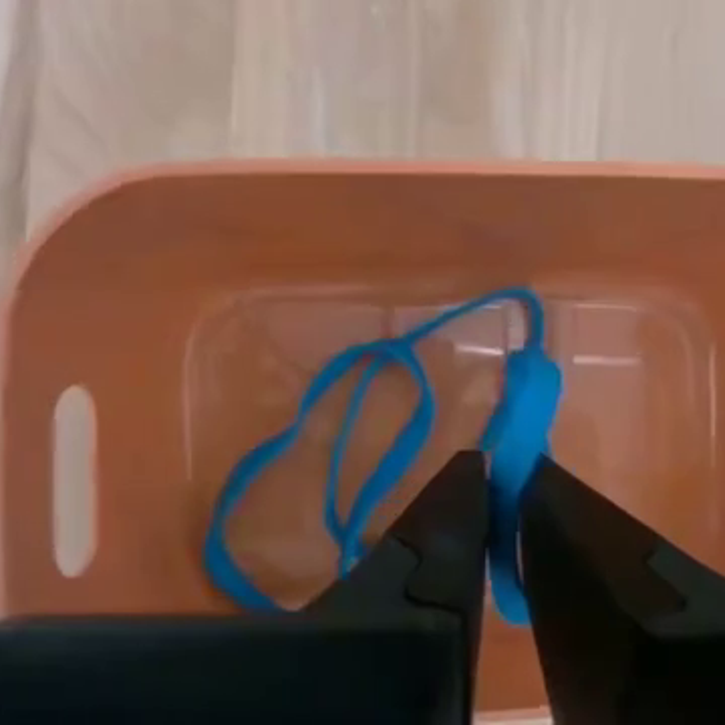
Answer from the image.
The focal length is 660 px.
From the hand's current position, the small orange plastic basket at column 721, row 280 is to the right.
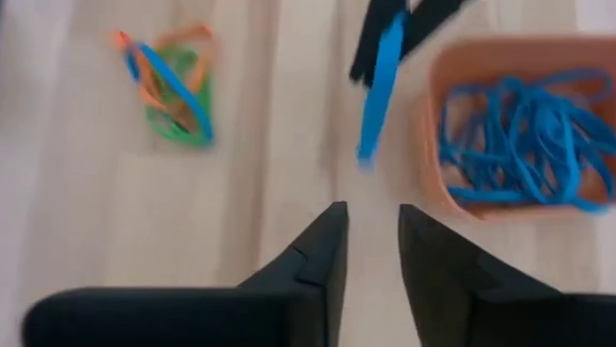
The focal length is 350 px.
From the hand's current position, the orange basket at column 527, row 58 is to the right.
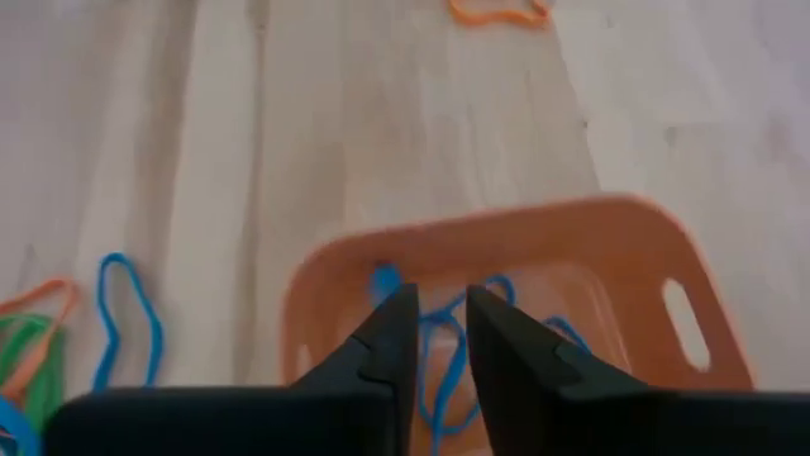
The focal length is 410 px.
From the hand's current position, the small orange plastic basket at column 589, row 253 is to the right.
